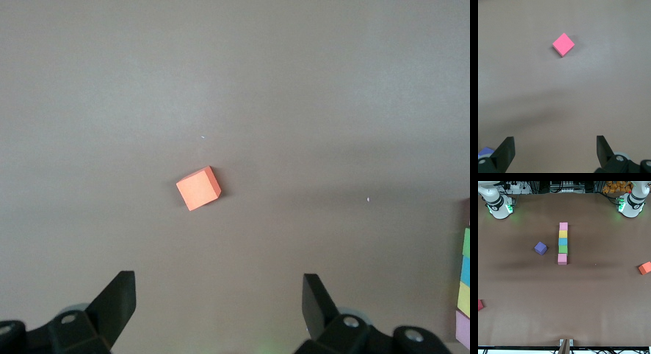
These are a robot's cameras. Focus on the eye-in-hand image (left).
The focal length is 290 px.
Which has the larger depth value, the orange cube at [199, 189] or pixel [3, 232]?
pixel [3, 232]

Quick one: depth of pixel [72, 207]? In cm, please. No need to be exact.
approximately 61cm

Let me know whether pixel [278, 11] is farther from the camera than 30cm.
yes

